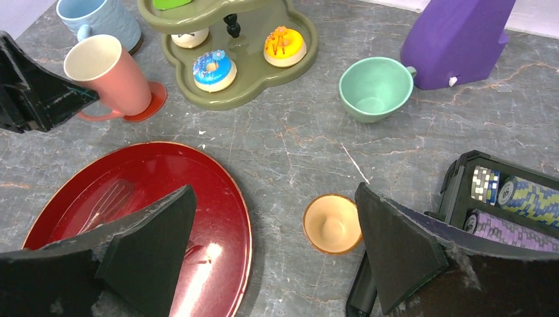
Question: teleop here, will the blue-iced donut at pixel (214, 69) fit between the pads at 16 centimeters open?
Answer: yes

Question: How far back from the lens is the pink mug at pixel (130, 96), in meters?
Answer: It's about 0.42 meters away.

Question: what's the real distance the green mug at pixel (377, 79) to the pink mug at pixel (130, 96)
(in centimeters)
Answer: My estimate is 36 centimeters.

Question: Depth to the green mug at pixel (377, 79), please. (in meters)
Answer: It's 0.40 meters away.

